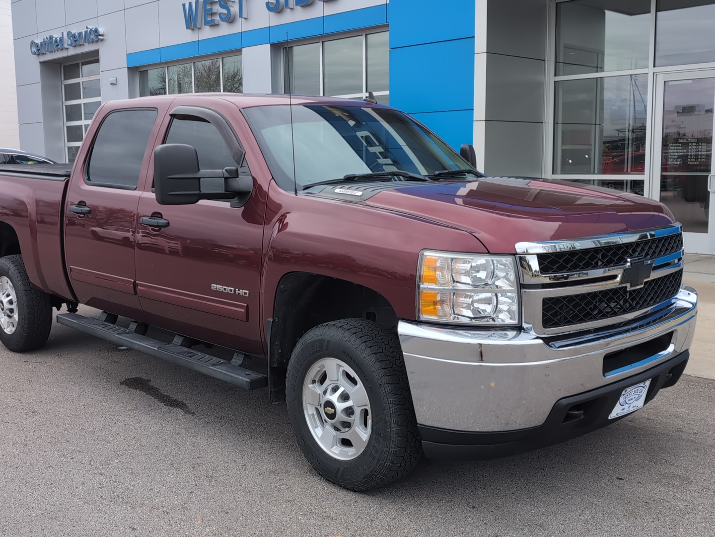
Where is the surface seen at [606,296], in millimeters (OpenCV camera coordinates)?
(1114, 126, 3557)

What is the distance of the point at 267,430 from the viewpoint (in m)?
4.66

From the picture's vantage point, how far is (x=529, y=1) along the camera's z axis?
11631 mm

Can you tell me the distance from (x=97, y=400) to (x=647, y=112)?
907 cm

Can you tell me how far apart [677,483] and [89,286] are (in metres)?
3.89

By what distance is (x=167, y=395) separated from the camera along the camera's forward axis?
5334mm

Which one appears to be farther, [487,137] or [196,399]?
[487,137]

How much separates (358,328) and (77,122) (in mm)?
20774

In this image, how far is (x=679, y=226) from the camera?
164 inches

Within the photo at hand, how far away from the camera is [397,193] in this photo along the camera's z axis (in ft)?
12.5

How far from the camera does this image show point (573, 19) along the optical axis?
1196 centimetres

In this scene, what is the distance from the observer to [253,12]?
15623mm

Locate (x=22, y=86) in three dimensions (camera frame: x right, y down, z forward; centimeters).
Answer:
(-989, -536, 2312)

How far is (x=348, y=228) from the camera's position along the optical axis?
3.69 metres

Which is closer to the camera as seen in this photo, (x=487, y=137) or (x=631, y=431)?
(x=631, y=431)

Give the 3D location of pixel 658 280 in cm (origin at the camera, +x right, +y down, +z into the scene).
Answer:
(148, 6, 390)

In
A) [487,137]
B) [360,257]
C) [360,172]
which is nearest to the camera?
[360,257]

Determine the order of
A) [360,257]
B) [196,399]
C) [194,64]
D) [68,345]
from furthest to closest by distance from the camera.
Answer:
1. [194,64]
2. [68,345]
3. [196,399]
4. [360,257]

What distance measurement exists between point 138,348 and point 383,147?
200 cm

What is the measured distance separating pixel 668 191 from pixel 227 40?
9391 mm

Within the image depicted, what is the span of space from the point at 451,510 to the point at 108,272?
2826 mm

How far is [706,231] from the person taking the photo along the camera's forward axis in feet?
35.9
